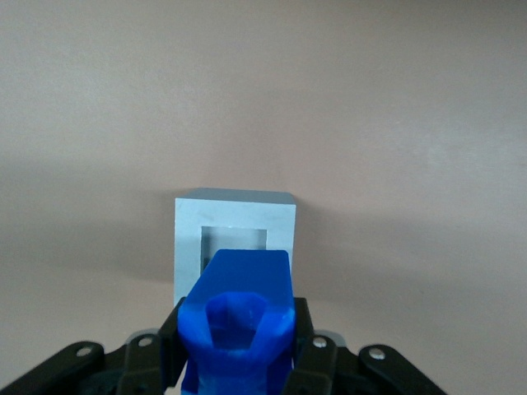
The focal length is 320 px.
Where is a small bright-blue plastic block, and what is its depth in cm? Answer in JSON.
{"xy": [236, 313], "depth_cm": 13.9}
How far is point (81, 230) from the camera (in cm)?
32.0
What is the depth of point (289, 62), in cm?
30.0
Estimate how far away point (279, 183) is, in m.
0.316
